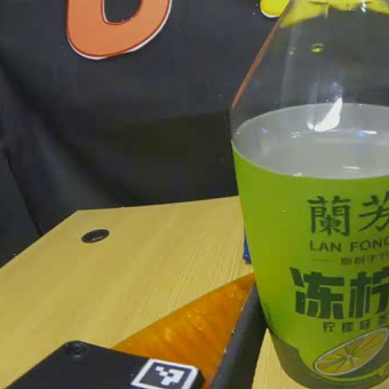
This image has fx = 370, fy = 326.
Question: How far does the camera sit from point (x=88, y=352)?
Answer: 91 millimetres

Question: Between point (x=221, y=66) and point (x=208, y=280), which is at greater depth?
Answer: Point (x=221, y=66)

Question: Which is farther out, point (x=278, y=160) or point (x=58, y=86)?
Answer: Point (x=58, y=86)

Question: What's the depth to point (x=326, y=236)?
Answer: 81 millimetres

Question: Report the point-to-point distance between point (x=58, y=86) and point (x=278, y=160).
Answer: 759 millimetres

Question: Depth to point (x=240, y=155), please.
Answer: 93 millimetres

